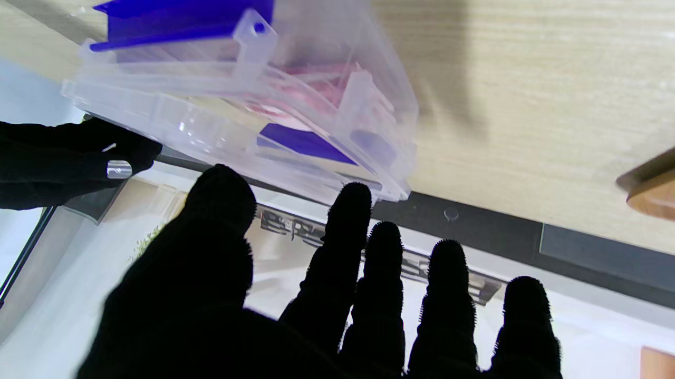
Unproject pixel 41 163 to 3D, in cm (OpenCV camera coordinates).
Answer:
(-21.4, -1.9, 20.0)

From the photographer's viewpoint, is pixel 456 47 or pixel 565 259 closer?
pixel 456 47

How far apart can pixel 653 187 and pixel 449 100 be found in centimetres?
13.5

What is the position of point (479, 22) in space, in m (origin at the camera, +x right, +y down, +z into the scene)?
(0.054, -0.068, 0.116)

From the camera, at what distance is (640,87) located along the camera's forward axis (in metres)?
0.117

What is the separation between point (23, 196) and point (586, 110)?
36.8cm

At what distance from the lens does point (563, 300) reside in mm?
386

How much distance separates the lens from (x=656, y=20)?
0.090 metres

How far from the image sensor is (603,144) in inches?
6.48

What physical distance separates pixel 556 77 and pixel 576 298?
387 mm

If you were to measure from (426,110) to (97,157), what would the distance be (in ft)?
0.840

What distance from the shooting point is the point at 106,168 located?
229 millimetres

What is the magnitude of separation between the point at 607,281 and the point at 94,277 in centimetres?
95.7

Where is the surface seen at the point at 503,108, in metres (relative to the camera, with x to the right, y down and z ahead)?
(0.092, -0.048, 0.166)

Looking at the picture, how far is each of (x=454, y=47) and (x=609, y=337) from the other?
438 mm

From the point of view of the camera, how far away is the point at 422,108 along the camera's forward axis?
202mm

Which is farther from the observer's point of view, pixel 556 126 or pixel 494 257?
pixel 494 257

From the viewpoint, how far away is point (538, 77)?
0.133 meters

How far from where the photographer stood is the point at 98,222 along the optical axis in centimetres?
69.8

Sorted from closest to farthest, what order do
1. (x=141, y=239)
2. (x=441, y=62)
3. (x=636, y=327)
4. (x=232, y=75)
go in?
(x=232, y=75) → (x=441, y=62) → (x=636, y=327) → (x=141, y=239)

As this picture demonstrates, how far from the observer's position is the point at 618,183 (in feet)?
0.666

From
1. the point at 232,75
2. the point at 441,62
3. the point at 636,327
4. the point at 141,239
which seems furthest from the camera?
the point at 141,239

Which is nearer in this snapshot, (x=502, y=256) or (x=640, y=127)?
(x=640, y=127)
